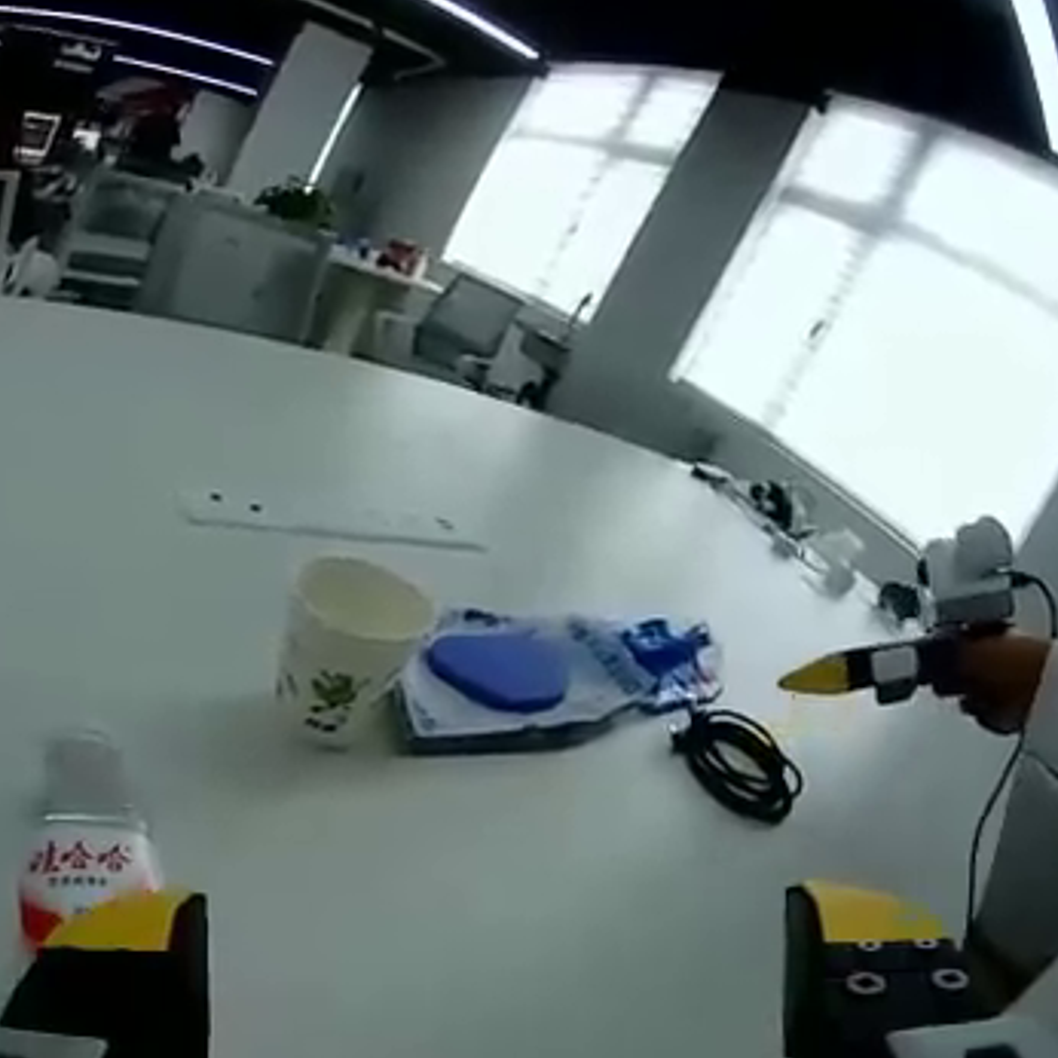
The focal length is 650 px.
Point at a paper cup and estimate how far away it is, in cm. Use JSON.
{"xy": [347, 649], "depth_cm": 28.4}
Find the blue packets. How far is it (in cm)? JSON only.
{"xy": [524, 677], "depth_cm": 43.4}
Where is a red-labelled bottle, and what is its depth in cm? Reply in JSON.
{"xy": [90, 860], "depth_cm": 16.0}
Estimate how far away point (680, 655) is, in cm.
55.9
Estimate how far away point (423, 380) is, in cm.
110.9
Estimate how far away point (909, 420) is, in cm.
203.7
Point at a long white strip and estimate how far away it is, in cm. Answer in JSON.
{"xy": [331, 521], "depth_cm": 52.7}
